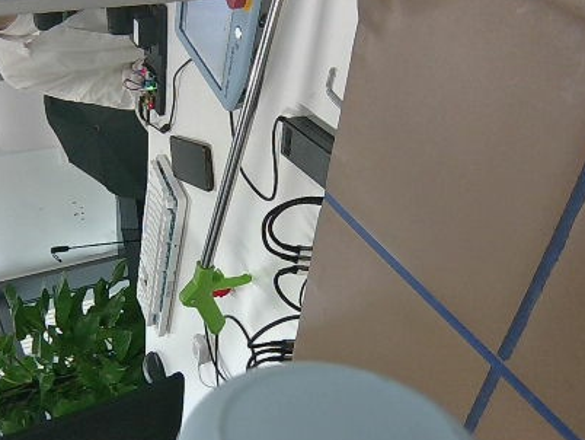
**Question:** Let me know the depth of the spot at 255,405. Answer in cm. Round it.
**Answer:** 14 centimetres

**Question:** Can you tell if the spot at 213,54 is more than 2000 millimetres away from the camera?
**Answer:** No

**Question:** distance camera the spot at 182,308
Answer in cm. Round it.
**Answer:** 135 centimetres

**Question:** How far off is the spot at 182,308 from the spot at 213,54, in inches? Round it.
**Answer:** 23 inches

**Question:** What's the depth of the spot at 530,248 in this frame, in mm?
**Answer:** 464 millimetres

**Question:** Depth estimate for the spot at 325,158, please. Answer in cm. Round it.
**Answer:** 74 centimetres

